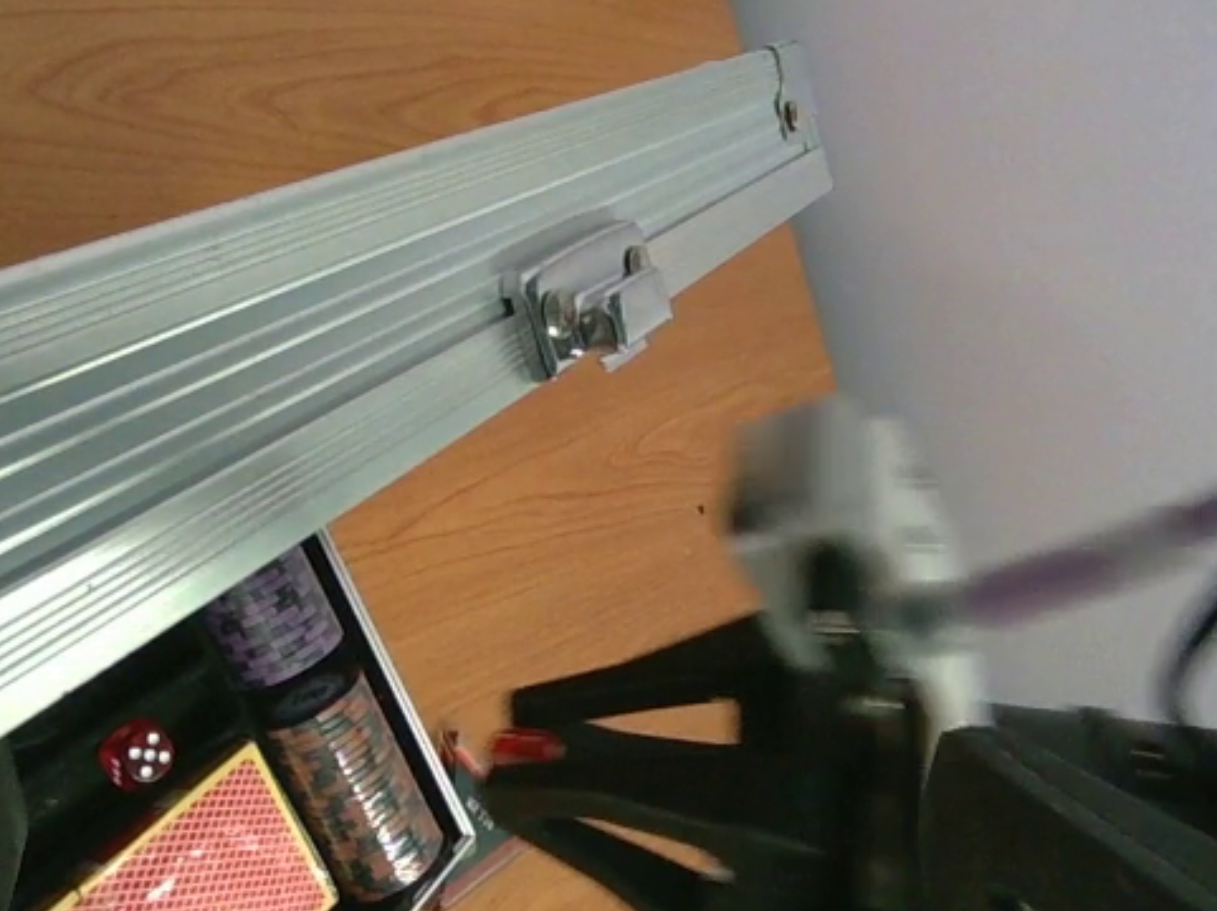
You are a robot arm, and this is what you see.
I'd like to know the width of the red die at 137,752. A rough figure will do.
~2 centimetres

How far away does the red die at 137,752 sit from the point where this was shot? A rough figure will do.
~30 centimetres

